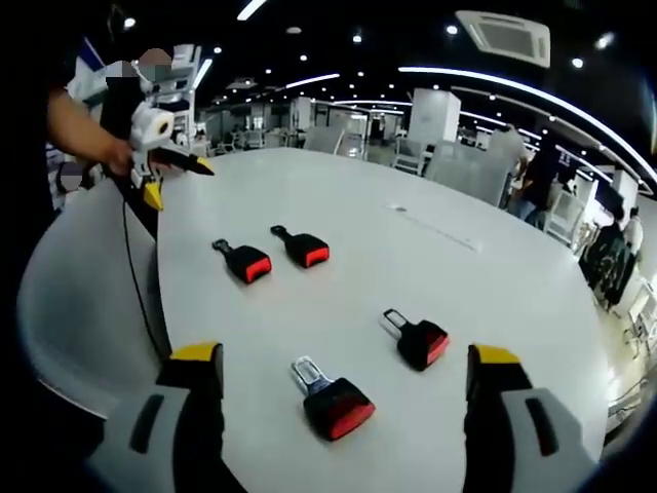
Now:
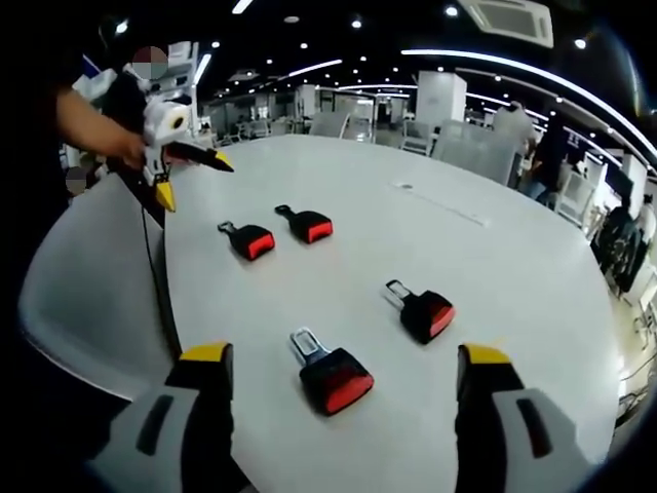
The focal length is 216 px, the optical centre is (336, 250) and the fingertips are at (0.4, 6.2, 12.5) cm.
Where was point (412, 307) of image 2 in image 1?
[409, 336]
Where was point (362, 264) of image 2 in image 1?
[359, 291]
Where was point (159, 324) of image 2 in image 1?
[149, 344]
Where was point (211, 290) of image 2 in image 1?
[208, 312]
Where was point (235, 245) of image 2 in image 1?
[231, 266]
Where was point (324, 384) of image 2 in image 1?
[328, 413]
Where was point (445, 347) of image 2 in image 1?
[440, 374]
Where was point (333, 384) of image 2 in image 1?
[337, 413]
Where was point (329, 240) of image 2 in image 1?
[325, 265]
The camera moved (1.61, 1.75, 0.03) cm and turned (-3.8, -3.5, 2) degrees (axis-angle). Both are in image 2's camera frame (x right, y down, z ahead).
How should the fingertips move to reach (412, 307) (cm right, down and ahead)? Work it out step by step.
In image 1: (409, 336)
Lens distortion: too large to triangulate
Depth ≈ 21.3 cm
Right of the camera ≈ 8.0 cm
Down from the camera ≈ 6.0 cm
Offset = (right, down, depth) - fingertips = (8.0, 6.0, 21.3) - (0.4, 6.2, 12.5) = (7.6, -0.2, 8.8) cm
Between the fingers? no
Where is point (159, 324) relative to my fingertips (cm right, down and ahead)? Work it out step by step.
In image 1: (149, 344)
Lens distortion: too large to triangulate
Depth ≈ 20.1 cm
Right of the camera ≈ -23.2 cm
Down from the camera ≈ 9.7 cm
Offset = (right, down, depth) - fingertips = (-23.2, 9.7, 20.1) - (0.4, 6.2, 12.5) = (-23.6, 3.5, 7.6) cm
Between the fingers? no
